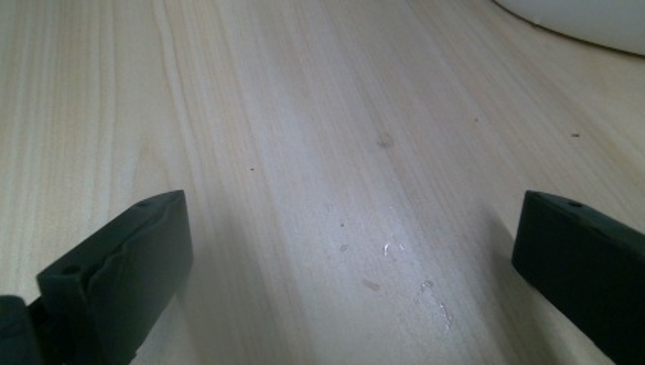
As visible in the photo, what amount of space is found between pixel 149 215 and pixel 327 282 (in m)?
0.05

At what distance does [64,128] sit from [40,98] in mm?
20

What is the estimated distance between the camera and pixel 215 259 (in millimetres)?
97

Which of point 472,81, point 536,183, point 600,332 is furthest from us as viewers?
point 472,81

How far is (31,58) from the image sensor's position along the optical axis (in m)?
0.13

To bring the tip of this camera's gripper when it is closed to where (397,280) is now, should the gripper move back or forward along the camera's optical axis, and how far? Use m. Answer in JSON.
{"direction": "back", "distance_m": 0.019}

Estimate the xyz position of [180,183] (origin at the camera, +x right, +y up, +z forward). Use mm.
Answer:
(-46, 0, 108)

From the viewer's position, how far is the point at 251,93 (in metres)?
0.12

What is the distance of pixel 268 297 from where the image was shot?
92 mm

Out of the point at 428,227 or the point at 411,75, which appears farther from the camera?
the point at 411,75

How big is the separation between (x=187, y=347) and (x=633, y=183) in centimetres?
14.5

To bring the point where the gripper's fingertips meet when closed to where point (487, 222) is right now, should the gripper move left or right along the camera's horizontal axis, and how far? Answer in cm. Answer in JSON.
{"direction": "right", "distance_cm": 4.2}

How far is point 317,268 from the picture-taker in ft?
0.31

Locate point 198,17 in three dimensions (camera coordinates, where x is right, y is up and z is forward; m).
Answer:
(-0.054, 0.073, 0.145)

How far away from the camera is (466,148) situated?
0.11 metres

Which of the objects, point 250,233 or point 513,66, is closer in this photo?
point 250,233

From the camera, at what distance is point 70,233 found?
0.330 feet

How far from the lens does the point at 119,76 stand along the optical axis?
5.10 inches

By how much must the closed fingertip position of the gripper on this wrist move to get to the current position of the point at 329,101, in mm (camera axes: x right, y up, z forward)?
(-6, 37, 11)

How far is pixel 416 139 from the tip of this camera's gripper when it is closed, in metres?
0.03

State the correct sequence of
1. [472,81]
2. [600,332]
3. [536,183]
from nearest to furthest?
1. [600,332]
2. [536,183]
3. [472,81]

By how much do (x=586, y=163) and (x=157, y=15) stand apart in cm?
17.9

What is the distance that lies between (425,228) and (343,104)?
54 millimetres

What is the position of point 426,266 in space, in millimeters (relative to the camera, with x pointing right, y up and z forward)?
(30, -25, 95)

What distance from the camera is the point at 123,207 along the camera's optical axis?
10.4 cm

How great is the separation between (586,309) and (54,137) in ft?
0.53

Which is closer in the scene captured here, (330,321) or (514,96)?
(330,321)
